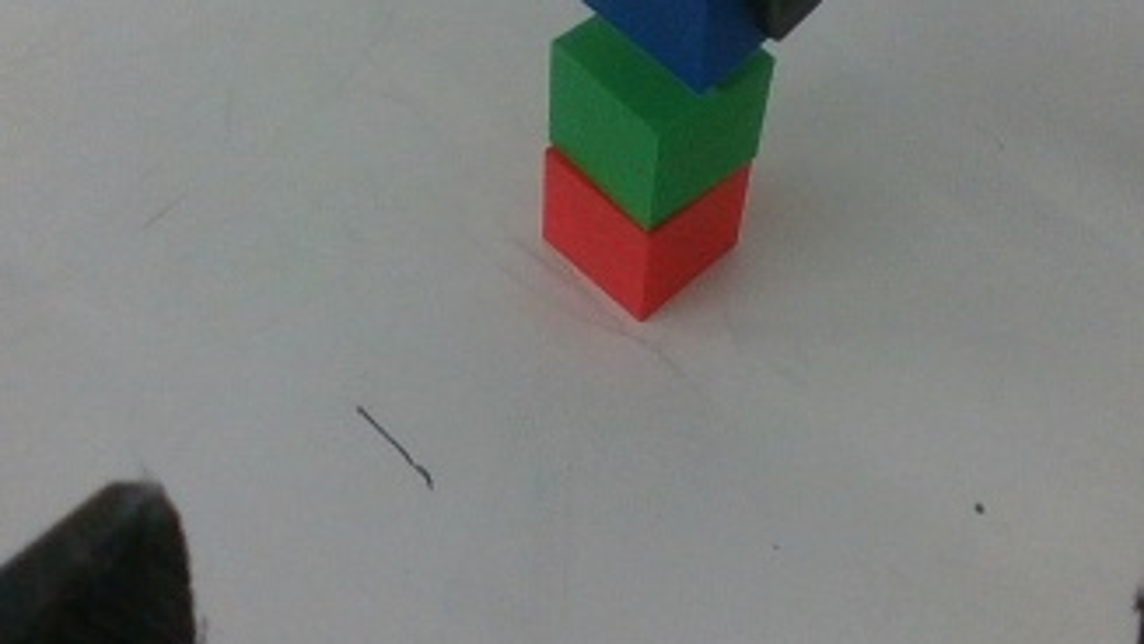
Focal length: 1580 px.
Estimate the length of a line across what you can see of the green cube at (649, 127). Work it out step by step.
Actual size ≈ 6.8 cm
Edges: (552, 109), (758, 149)
Size in pixels = √((758 - 552)² + (149 - 109)²) = 210 px
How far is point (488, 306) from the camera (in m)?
0.547
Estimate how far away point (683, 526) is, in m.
0.502
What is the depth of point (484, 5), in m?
0.629
